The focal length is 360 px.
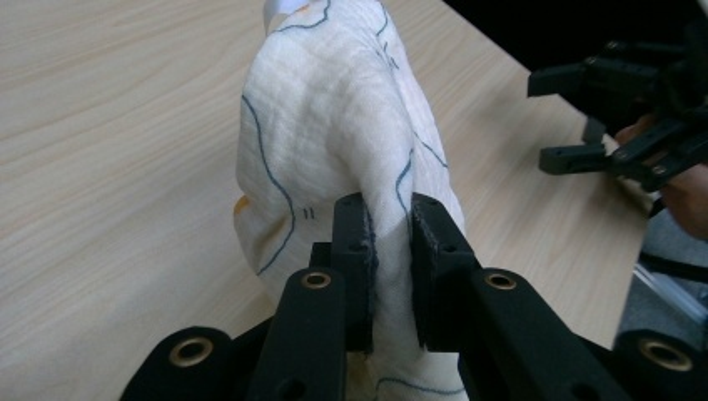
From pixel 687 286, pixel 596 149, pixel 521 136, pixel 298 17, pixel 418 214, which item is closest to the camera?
pixel 418 214

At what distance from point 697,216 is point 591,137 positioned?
0.360 ft

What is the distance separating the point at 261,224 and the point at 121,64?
0.19m

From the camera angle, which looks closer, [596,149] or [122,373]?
[122,373]

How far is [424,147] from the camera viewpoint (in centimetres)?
12.8

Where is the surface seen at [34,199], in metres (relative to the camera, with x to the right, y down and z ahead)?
(-0.169, -0.001, 0.190)

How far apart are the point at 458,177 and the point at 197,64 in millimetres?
217

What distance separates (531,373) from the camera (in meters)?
0.05

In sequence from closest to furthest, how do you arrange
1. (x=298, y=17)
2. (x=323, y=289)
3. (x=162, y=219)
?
(x=323, y=289) → (x=298, y=17) → (x=162, y=219)

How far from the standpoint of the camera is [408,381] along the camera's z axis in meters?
0.09

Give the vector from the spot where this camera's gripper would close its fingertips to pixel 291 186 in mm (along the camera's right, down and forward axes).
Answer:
(-31, -12, 9)

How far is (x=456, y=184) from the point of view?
0.949 ft

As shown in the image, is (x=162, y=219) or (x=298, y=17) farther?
(x=162, y=219)

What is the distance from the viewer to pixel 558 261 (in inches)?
11.17

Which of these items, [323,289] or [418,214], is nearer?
[323,289]

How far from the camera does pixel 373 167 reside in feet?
0.31

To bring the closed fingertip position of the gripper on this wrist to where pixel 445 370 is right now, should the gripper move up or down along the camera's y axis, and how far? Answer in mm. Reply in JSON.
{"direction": "down", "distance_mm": 35}

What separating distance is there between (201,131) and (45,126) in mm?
84

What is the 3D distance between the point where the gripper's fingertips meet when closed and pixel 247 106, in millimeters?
57

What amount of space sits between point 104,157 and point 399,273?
20.5cm

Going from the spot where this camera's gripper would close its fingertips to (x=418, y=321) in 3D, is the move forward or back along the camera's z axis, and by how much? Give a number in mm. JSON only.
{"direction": "back", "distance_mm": 26}

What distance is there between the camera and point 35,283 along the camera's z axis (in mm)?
174

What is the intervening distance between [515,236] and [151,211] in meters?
0.25

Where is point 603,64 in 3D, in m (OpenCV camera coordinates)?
(0.194, -0.106, 0.280)

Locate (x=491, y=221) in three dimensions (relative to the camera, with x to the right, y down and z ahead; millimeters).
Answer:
(107, 16, 282)

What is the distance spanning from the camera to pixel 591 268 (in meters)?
0.29

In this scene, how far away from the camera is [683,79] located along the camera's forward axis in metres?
0.25
